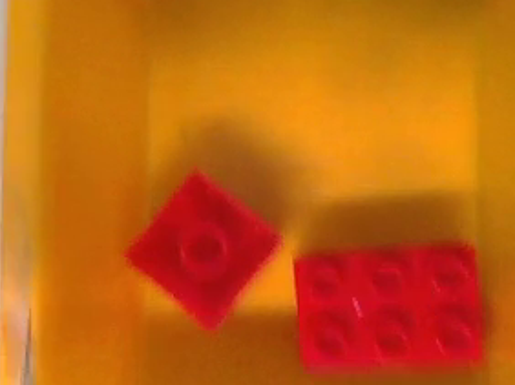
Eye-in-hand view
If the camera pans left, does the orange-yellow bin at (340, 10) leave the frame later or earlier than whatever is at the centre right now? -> earlier
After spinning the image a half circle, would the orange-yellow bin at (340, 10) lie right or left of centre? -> left
